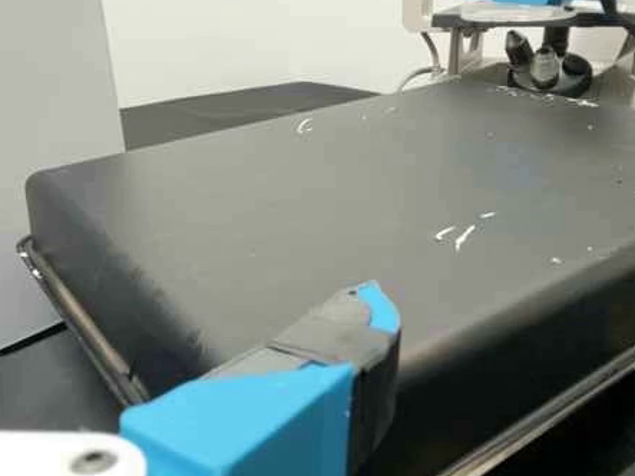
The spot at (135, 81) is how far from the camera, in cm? 117.9 cm
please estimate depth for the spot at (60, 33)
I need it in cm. 34.7 cm
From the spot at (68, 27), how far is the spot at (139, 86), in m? 0.877 m
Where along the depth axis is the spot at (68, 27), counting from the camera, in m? 0.349 m
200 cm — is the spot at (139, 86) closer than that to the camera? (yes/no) yes
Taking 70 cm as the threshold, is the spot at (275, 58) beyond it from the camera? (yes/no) yes
